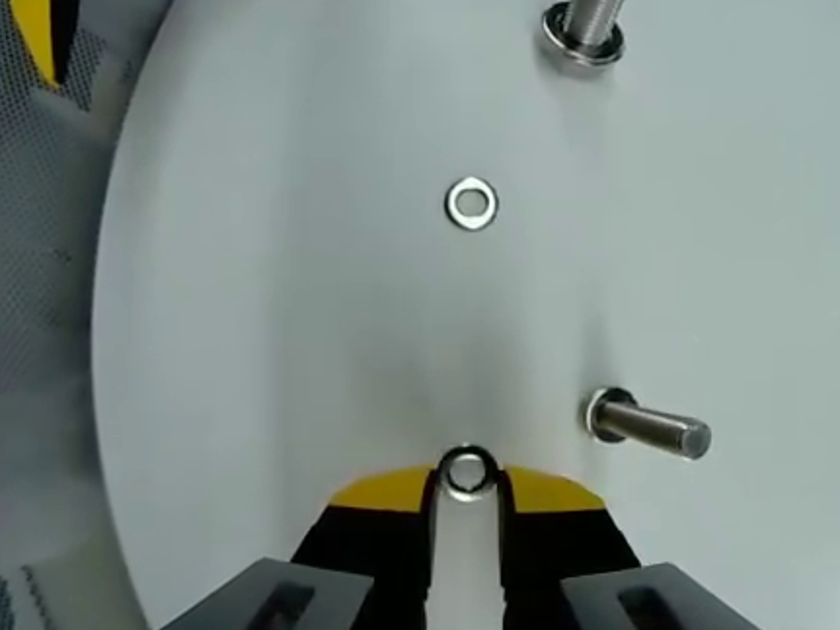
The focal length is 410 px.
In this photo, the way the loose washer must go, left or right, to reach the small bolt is right.
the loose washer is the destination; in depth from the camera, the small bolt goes farther
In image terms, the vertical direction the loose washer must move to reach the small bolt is down.
